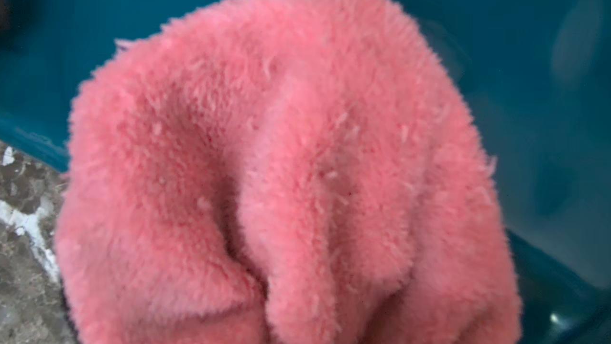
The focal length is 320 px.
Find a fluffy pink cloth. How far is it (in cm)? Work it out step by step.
Pixel: (285, 255)
Opposite edges: (65, 294), (498, 208)
Apparent size = √((498 − 65)² + (294 − 208)²) = 441 px
Actual size ≈ 10.7 cm
Distance from the camera = focal length × actual size / apparent size = 320 × 10.7 / 441 = 7.8 cm
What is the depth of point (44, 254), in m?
0.163
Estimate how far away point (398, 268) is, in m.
0.084
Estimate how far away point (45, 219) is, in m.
0.166
